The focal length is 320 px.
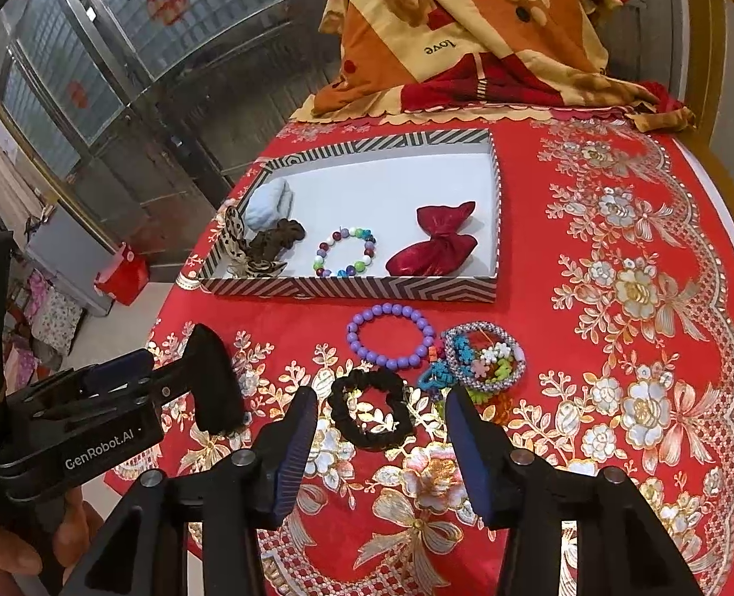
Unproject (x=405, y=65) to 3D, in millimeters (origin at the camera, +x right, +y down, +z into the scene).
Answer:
(68, -442, 492)

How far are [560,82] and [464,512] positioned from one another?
1.985ft

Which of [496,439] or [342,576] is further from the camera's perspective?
[342,576]

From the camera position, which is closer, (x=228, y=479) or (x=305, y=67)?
(x=228, y=479)

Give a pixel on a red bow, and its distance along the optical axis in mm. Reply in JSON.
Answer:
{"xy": [434, 248], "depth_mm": 276}

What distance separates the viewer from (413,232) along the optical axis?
32.4 cm

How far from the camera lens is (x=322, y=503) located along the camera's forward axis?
0.21 metres

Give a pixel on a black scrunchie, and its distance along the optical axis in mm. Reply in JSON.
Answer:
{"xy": [371, 408], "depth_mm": 242}

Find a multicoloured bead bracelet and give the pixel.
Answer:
[346, 252]

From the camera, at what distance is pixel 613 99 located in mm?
340

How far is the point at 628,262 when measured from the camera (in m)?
0.23

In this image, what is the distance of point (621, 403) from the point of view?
176mm

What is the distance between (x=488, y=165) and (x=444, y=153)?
62 millimetres

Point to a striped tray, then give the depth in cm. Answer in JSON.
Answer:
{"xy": [347, 288], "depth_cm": 28.4}

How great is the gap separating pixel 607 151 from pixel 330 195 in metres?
0.39

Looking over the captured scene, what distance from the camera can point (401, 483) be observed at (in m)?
0.20

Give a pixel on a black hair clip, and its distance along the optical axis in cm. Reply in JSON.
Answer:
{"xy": [214, 384], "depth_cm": 27.4}

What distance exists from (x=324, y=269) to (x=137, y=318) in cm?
224.7

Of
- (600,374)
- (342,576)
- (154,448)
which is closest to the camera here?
(342,576)

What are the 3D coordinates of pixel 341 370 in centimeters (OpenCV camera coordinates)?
(-2.2, 6.1, 26.8)

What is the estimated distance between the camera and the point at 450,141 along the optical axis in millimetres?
365

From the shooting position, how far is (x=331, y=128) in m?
0.54

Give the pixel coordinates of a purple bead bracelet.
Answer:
(390, 337)
